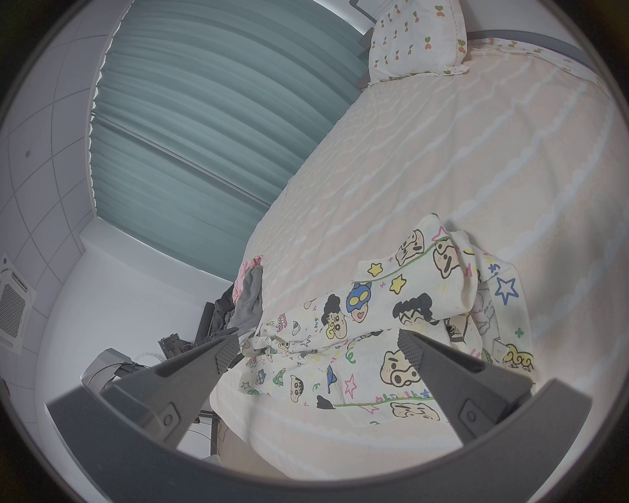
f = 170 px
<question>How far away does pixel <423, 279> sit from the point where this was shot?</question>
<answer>0.15 m</answer>
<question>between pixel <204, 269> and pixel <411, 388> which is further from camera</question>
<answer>pixel <204, 269></answer>
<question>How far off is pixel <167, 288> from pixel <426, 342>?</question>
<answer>2.92 m</answer>
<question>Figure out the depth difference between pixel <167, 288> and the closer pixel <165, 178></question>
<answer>0.63 m</answer>
